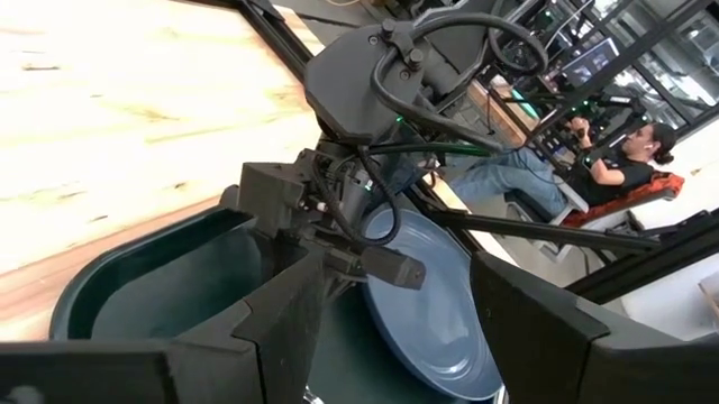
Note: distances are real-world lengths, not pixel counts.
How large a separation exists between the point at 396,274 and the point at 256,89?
0.41 m

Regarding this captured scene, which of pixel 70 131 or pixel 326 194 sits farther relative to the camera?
pixel 70 131

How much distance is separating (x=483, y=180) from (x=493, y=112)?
0.53 metres

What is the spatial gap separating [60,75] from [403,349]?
423 mm

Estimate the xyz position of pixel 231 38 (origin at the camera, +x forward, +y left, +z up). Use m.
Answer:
(0.580, 0.210, 0.268)

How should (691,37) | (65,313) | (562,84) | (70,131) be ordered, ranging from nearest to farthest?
(65,313) < (70,131) < (562,84) < (691,37)

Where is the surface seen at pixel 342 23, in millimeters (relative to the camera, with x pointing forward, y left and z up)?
(3307, 189, 1668)

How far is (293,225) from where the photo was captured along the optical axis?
0.26 m

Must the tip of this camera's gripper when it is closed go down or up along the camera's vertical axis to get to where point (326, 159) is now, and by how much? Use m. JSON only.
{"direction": "up", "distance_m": 0.052}

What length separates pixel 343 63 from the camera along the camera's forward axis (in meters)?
0.22

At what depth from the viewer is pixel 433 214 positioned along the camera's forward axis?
60.4 cm

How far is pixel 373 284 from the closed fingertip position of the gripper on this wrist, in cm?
32.8

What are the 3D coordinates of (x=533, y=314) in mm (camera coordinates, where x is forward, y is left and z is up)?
(73, -34, -22)

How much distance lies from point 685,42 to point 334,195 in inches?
165.27

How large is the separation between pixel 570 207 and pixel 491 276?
6.822 feet

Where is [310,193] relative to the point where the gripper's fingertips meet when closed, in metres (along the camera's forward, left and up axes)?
(0.140, 0.046, 0.027)

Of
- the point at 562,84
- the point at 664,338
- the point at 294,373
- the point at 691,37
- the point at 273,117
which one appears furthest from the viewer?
the point at 691,37

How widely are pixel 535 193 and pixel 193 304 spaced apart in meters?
1.95

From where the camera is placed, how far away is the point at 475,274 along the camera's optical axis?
10.2 centimetres

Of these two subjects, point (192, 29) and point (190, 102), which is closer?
point (190, 102)

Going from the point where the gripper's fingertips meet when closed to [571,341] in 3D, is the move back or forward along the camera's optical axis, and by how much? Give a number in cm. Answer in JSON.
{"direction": "back", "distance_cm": 4.8}

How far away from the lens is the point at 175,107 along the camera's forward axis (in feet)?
1.35

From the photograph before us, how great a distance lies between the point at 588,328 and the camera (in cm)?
6.1

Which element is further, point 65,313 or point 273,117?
point 273,117

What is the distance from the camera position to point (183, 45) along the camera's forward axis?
0.49 metres

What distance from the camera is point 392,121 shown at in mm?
228

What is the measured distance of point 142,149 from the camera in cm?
34.9
